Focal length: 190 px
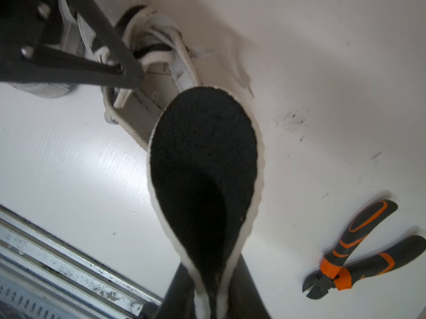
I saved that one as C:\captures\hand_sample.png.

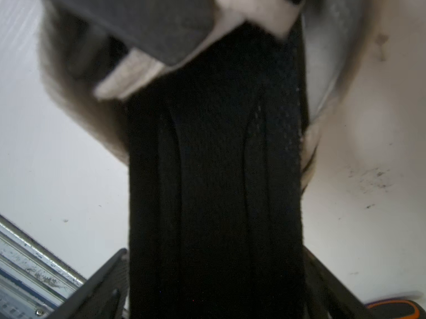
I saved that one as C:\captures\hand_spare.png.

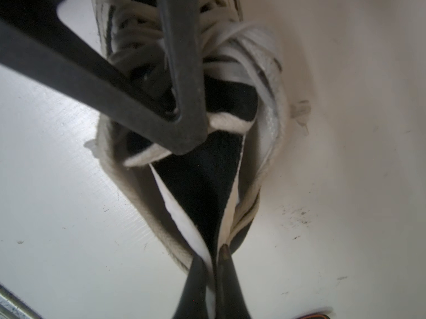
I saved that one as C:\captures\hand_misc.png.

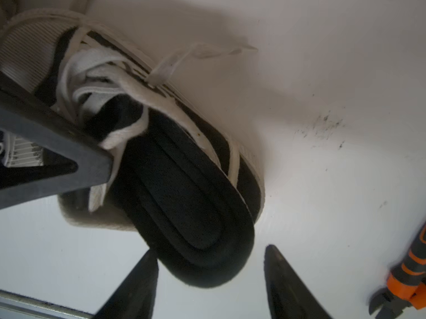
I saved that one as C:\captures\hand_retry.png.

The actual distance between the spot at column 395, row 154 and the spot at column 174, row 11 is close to 24.4 centimetres.
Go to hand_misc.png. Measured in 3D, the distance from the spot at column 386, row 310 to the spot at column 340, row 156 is 25.9 centimetres.
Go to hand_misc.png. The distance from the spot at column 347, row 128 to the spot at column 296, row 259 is 15.2 centimetres.
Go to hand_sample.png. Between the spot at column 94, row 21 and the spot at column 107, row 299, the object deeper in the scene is the spot at column 107, row 299.
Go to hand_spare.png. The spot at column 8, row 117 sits 14.4 centimetres from the camera.
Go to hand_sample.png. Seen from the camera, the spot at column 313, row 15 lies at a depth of 22.7 centimetres.
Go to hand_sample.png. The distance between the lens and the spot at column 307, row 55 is 23.3 centimetres.
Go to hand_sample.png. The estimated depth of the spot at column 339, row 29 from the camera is 22.9 centimetres.
